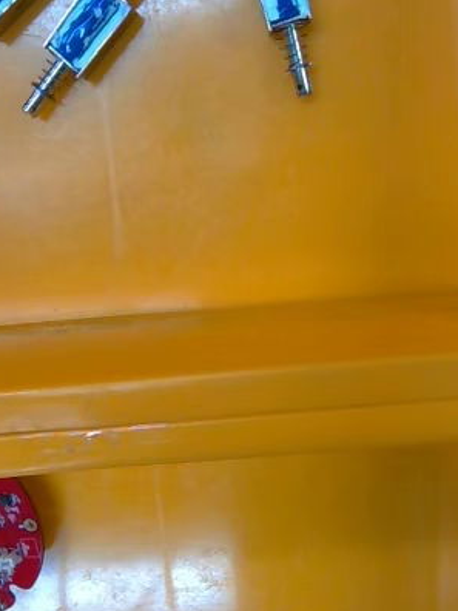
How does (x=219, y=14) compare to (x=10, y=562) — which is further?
(x=10, y=562)

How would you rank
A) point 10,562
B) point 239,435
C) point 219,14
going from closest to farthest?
point 239,435
point 219,14
point 10,562

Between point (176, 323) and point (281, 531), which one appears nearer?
point (176, 323)

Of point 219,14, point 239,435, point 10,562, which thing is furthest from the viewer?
point 10,562

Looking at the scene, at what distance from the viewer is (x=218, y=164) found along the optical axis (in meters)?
0.23

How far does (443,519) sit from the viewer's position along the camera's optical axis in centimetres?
26.1

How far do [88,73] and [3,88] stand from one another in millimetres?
31

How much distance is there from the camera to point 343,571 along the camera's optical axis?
0.27 m

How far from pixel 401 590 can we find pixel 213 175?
0.20m

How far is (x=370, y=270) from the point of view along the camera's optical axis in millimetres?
237

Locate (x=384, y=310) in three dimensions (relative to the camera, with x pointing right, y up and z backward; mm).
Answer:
(58, -2, -223)

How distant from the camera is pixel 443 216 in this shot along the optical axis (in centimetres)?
23.3

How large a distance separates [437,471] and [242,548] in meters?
0.09

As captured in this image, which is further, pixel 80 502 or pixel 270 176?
pixel 80 502

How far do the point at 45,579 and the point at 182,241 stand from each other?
0.17 meters

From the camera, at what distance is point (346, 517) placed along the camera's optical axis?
10.29 inches

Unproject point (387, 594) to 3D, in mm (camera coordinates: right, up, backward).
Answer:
(74, -135, -269)

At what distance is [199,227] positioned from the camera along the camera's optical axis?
235mm

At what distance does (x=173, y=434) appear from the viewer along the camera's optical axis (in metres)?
0.18

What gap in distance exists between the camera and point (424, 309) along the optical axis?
0.726ft

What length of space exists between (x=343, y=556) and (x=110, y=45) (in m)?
0.23

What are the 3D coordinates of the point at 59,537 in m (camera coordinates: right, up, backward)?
(-0.075, -0.103, -0.266)

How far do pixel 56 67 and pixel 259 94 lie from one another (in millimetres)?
70
